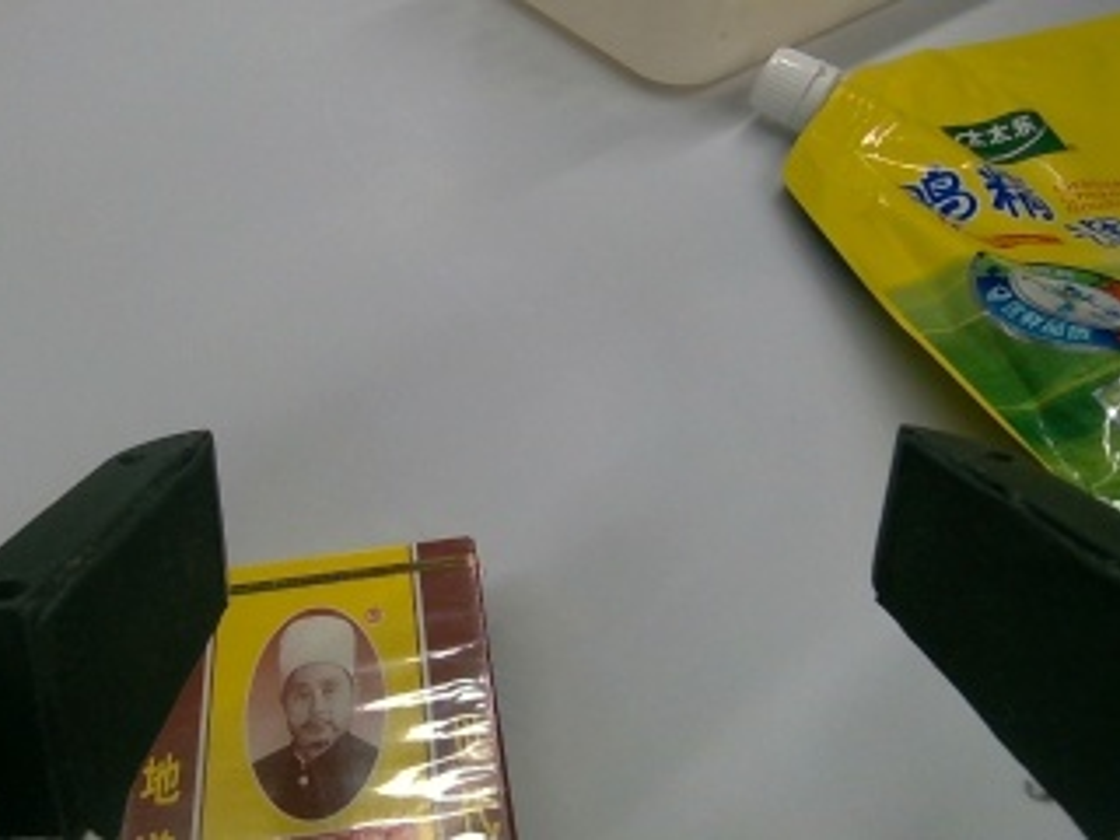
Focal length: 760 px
Query: Suppose the yellow pouch gets flicked horizontally so it crosses the whole picture before leaving. Does it go right or left?
Result: left
Query: If the box drawn around the yellow pouch is expanded until it covers the cap at x=796, y=78 too, which vertical edge of the box stays where it was, the right or left one?
Result: right
